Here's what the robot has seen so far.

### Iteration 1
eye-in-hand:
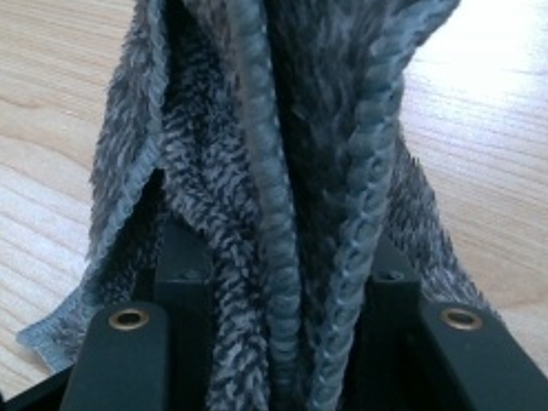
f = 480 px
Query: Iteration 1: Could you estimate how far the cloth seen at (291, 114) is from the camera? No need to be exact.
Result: 7 centimetres
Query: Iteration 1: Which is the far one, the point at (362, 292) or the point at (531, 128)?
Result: the point at (531, 128)

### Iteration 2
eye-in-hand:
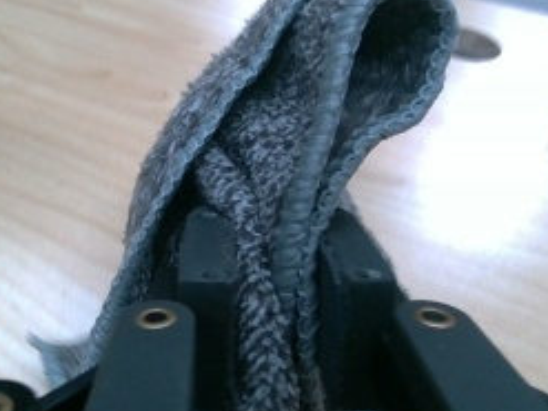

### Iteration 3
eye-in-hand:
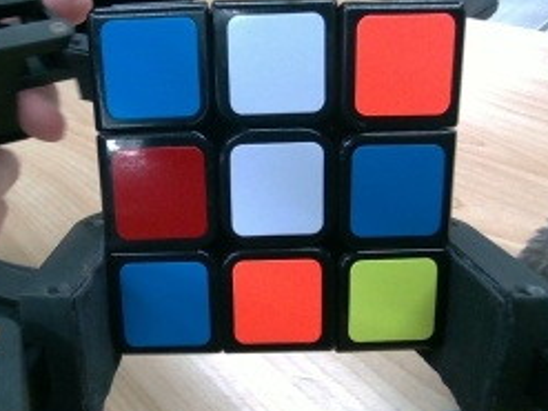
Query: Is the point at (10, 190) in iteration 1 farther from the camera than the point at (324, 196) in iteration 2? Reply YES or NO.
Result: YES
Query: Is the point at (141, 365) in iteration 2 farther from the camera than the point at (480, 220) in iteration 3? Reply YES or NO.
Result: NO

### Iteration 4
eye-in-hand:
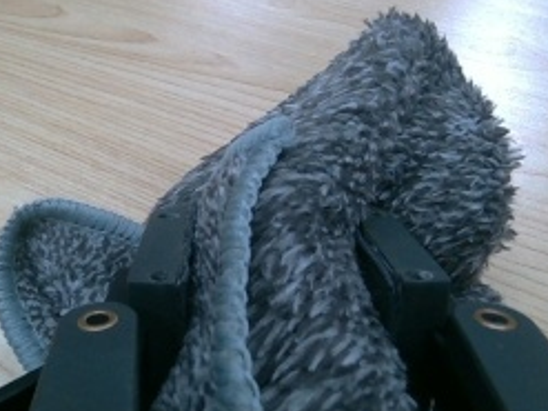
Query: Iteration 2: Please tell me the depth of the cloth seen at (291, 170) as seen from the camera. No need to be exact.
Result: 9 centimetres
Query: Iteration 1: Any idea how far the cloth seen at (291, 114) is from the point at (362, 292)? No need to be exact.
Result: 3 centimetres
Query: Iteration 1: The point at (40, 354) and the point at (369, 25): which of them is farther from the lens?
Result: the point at (40, 354)
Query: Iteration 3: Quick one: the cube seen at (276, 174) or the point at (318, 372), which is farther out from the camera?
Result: the point at (318, 372)
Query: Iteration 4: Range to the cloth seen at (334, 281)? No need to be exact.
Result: 7 centimetres
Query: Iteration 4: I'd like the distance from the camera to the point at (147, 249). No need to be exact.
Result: 8 centimetres
